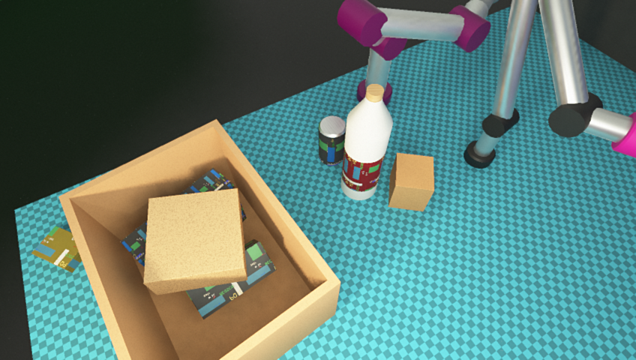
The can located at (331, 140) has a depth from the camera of 0.80 meters.
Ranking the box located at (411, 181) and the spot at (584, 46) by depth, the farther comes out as the spot at (584, 46).
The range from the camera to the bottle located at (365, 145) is 0.66 meters.
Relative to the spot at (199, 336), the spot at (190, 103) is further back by 1.61 meters.
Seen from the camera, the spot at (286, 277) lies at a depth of 0.73 meters.
